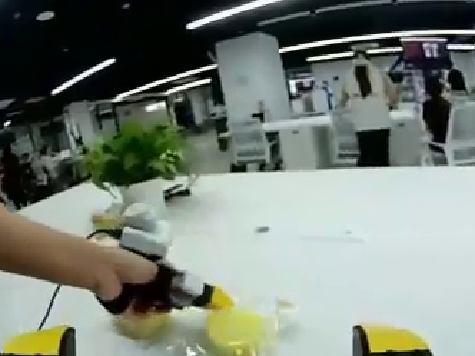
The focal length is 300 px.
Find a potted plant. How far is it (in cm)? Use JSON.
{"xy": [132, 160], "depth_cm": 88.2}
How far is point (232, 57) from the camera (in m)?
5.228
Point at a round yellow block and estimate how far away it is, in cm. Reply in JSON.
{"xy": [233, 328], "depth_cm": 36.0}
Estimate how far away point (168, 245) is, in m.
0.392
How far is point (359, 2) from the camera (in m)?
3.914
